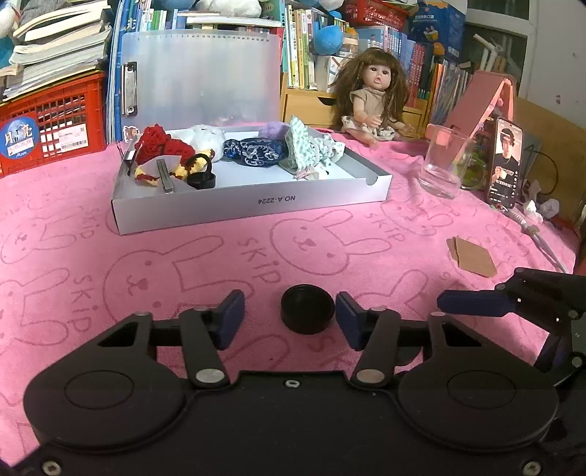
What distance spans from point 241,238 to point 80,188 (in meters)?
0.240

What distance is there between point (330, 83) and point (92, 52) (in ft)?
1.716

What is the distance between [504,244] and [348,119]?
0.425 m

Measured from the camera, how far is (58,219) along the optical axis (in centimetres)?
21.3

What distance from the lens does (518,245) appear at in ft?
0.956

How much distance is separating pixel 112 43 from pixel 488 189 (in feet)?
2.364

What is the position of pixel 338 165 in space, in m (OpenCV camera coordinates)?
(0.071, -0.099, 0.401)

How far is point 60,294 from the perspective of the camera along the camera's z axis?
0.143 meters

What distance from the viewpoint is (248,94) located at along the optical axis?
1.631 feet

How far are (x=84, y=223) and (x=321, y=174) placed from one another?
0.271 m

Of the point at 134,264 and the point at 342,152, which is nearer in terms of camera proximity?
the point at 134,264

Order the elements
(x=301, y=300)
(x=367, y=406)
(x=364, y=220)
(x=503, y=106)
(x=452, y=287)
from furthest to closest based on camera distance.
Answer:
(x=503, y=106)
(x=364, y=220)
(x=452, y=287)
(x=301, y=300)
(x=367, y=406)

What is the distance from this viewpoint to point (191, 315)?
0.091 m

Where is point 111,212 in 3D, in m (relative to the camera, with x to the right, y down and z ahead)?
(-0.185, -0.019, 0.236)

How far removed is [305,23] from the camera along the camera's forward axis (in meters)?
0.523

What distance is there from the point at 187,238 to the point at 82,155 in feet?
1.193

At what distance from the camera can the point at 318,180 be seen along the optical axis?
0.868 feet

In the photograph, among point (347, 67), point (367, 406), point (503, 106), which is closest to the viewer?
point (367, 406)

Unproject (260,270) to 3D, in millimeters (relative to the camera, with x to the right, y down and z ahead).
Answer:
(-23, 29, 201)

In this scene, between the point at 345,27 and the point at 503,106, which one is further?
the point at 345,27

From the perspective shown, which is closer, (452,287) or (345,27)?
(452,287)

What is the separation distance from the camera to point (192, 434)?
0.040m

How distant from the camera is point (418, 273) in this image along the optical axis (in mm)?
219
